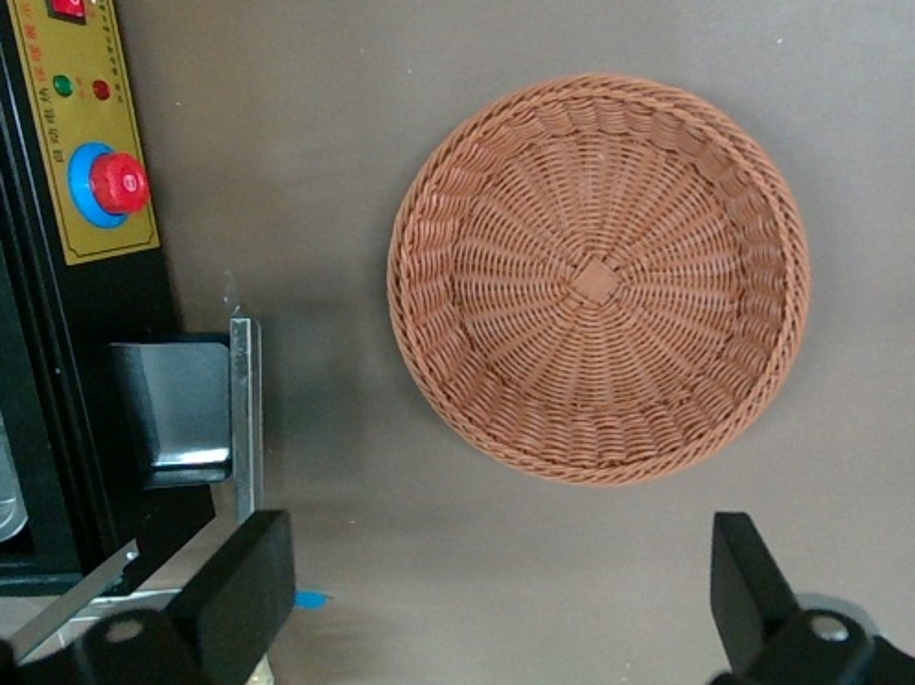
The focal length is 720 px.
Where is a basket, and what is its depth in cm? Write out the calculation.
Location: (599, 267)
Edge pixels: (413, 373), (787, 186)
Size in pixels = sqrt((787 - 413)**2 + (373 - 186)**2) = 418 px
True size ~ 29.1 cm
Distance = focal length * true size / size in pixels = 720 * 29.1 / 418 = 50.1 cm
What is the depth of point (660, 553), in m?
0.60
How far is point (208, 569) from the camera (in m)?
0.12
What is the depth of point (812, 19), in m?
0.50
